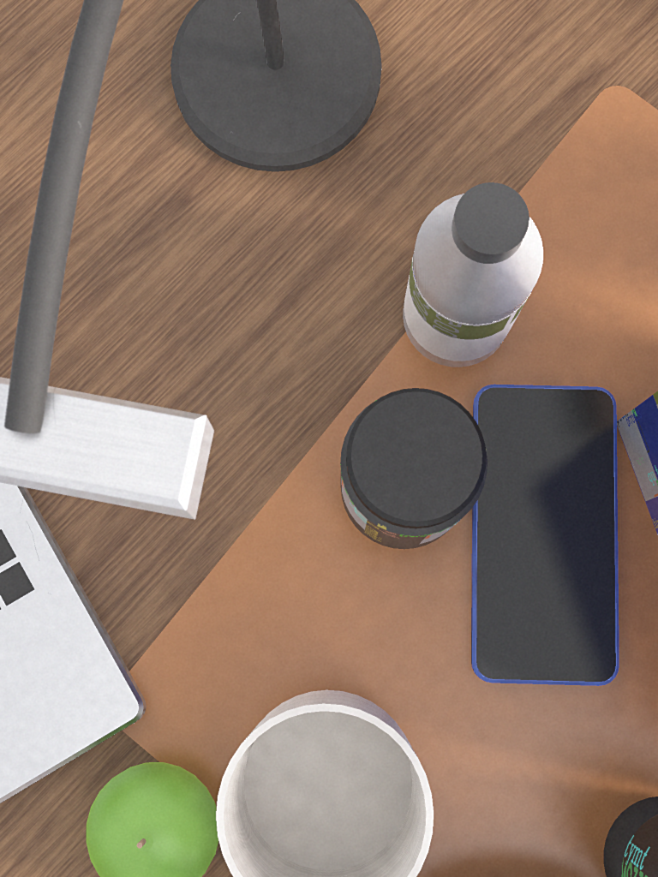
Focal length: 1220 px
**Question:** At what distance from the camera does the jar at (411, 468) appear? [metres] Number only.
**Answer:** 0.506

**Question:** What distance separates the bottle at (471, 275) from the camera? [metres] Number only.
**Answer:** 0.509

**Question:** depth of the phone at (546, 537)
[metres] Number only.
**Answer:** 0.612

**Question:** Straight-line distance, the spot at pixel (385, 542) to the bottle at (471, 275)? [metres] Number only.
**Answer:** 0.147

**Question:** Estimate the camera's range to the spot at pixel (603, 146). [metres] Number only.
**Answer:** 0.651

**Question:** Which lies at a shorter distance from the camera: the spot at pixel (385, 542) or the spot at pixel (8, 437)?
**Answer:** spot at pixel (8, 437)

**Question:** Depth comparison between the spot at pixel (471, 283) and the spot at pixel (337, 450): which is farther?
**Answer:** spot at pixel (337, 450)

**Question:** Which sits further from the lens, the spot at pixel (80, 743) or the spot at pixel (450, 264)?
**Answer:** spot at pixel (80, 743)

